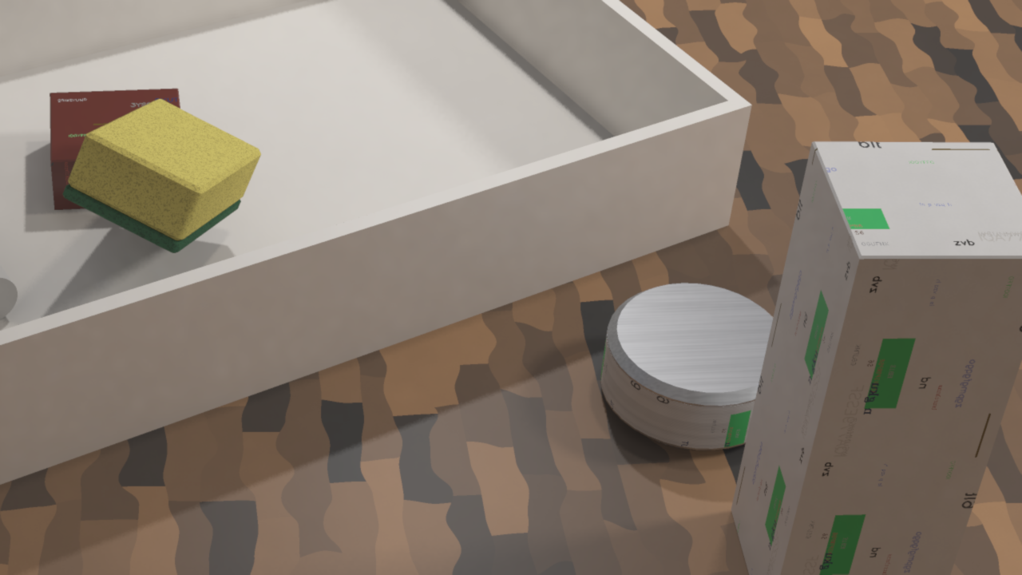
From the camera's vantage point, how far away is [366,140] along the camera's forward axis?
40.05 inches

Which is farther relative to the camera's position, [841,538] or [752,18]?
[752,18]

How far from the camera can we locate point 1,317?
2.881 feet

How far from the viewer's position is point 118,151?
2.759 feet

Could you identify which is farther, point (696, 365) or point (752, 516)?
point (696, 365)

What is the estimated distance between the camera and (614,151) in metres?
0.90

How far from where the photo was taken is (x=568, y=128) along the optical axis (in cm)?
104.3

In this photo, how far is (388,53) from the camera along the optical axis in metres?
1.09

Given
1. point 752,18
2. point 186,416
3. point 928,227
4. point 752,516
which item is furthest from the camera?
point 752,18

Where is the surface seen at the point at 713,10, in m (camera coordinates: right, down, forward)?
(0.124, -0.170, 1.163)

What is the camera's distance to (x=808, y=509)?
726 millimetres

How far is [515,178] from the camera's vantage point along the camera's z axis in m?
0.88

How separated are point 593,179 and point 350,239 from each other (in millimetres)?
134

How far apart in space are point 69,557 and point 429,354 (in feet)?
0.65

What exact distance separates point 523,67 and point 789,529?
0.43 meters

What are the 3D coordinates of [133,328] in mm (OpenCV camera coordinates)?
(-158, 17, 793)

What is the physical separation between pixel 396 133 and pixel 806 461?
387 mm

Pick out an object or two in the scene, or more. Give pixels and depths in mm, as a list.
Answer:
- sponge (162, 174): 840 mm
